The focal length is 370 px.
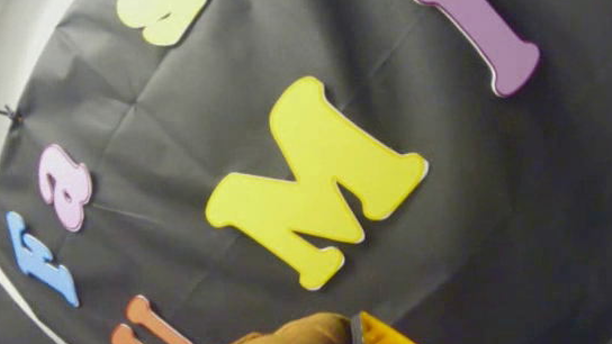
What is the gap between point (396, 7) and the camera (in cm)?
58.6

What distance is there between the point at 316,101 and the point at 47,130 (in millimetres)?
718

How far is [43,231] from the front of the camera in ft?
2.69

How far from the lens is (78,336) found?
2.800ft

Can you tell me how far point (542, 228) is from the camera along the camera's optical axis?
23.41 inches

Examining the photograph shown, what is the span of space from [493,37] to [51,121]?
1.04 meters

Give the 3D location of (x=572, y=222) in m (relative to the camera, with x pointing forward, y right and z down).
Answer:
(0.583, 0.537, 0.116)

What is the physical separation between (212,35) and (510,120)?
60.7cm

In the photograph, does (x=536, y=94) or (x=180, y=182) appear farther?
(x=180, y=182)

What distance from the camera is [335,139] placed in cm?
64.0

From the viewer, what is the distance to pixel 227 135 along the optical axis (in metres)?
0.68

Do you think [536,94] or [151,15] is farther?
[151,15]

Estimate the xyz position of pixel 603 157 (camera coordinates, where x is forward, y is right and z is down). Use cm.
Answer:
(55.0, 59.9, -3.5)

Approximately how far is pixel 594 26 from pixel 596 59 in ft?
0.26

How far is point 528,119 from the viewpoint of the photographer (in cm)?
57.2

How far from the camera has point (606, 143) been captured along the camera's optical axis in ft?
1.78

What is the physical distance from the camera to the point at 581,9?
1.608 feet

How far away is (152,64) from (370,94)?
0.47 metres

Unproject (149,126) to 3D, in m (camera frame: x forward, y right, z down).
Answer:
(0.712, -0.335, -0.109)

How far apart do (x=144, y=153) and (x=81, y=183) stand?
225 millimetres
